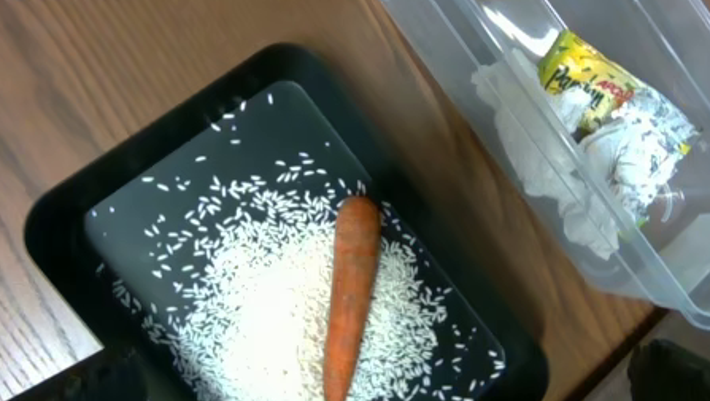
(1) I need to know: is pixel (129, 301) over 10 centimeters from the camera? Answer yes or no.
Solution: yes
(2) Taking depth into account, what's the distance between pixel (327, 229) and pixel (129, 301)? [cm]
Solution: approx 12 centimeters
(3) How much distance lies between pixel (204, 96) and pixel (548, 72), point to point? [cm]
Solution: Somewhere around 23 centimeters.
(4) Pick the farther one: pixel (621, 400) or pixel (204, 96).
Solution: Pixel (621, 400) sits farther back.
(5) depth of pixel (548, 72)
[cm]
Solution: Pixel (548, 72) sits about 35 centimeters away.
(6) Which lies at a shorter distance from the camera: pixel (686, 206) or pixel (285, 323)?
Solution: Pixel (285, 323) is nearer.
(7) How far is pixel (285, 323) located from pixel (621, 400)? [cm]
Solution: 25 centimeters
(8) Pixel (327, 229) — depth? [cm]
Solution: That's 33 centimeters.
